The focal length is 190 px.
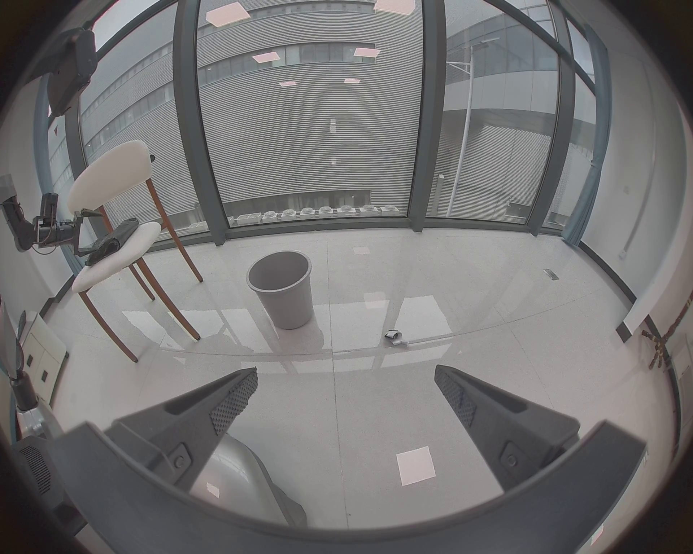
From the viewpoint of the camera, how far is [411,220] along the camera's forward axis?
133.1cm

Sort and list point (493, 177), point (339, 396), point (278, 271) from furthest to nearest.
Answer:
point (493, 177), point (278, 271), point (339, 396)

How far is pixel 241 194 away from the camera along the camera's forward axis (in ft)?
3.80

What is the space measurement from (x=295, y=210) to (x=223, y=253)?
592 mm

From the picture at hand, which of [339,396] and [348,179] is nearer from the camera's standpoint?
[339,396]

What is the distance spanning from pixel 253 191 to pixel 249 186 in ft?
0.15

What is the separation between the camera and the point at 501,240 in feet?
4.16

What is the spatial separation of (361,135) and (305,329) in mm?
1164

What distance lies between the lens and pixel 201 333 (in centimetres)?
66.4

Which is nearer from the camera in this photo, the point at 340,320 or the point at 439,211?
the point at 340,320

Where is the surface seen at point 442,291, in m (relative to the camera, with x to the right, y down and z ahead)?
(0.466, 0.061, 0.844)

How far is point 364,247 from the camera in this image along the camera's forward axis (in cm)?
114.4

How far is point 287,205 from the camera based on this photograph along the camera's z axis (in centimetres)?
126.0

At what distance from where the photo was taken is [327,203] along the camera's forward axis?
128.1cm

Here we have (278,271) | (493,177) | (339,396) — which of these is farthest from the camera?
(493,177)

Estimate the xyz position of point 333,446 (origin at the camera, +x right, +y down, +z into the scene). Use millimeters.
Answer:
(-33, 454, 404)

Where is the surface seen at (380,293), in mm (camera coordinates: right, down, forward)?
(158, 66, 844)

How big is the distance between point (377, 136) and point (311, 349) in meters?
1.26

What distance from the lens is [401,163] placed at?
1.13 metres

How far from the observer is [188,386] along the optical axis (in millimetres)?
487

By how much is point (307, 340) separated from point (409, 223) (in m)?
1.13

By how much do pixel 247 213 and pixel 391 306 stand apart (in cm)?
120.8
